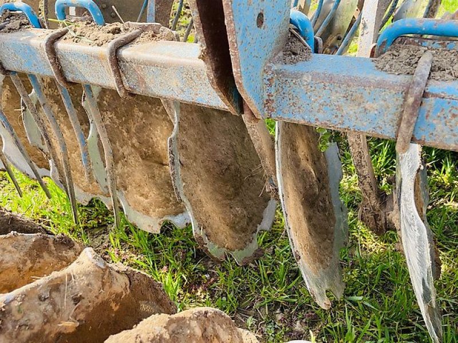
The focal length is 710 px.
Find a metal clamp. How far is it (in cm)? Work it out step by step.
Pixel: (413, 103)
Edge pixels: (399, 153), (428, 51)
Size in pixels = √((428 − 399)² + (153 − 51)²) = 106 px
Physical size ≈ 13.9 cm
Distance from the camera = focal length × physical size / size in pixels = 710 × 13.9 / 106 = 93.1 cm
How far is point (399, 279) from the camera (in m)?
1.469
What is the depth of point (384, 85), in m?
0.941
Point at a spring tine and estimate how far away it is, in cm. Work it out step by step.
Pixel: (59, 144)
Edge pixels: (34, 75), (77, 222)
Size in pixels = √((77 − 34)² + (222 − 75)²) = 153 px
Physical size ≈ 31.1 cm
Distance from the camera = focal length × physical size / size in pixels = 710 × 31.1 / 153 = 144.3 cm
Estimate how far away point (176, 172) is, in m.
1.300
